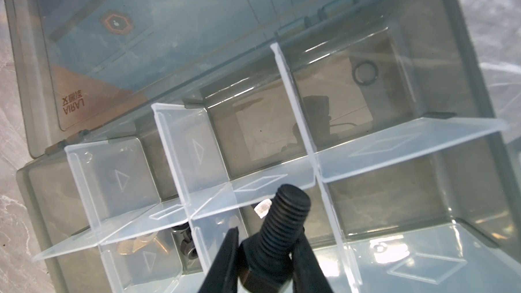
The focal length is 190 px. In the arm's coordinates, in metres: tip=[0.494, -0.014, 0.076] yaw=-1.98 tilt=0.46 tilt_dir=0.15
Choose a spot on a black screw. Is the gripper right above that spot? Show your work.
Black screw: at (283, 223)
Going straight down, the gripper lands at: (283, 191)
Offset right in the picture ~ 0.012 m
Offset up in the picture ~ 0.018 m, after correcting for the viewing angle (in raw pixels, the point is below the landing spot)
Picture right, in the arm's axes = (cos(yaw), sin(yaw)) = (cos(-1.98), sin(-1.98)) = (-0.398, -0.917)
Picture up, in the arm's axes = (-sin(yaw), cos(yaw)) = (0.917, -0.398)
Move = offset right * picture right + offset up * picture up = 0.012 * (-0.398, -0.917) + 0.018 * (0.917, -0.398) = (0.012, -0.018) m
Goal = tip + move = (0.494, -0.014) + (0.012, -0.018) = (0.506, -0.032) m
Length of the move = sqrt(0.012**2 + (-0.018)**2) = 0.022 m
Lined up (within 0.02 m)? 0.022 >= 0.02, so no
